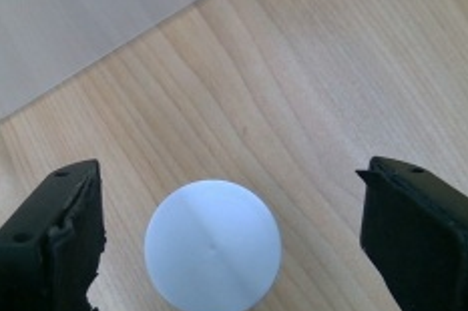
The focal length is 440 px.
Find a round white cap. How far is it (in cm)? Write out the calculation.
Location: (211, 247)
Edge pixels: (151, 218), (273, 279)
Size in pixels = √((273 - 151)² + (279 - 218)²) = 136 px
Actual size ≈ 4.0 cm
Depth = focal length × actual size / size in pixels = 440 × 4.0 / 136 = 12.9 cm
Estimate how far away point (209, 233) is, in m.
0.128
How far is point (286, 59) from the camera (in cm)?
19.0
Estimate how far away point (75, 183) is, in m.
0.087
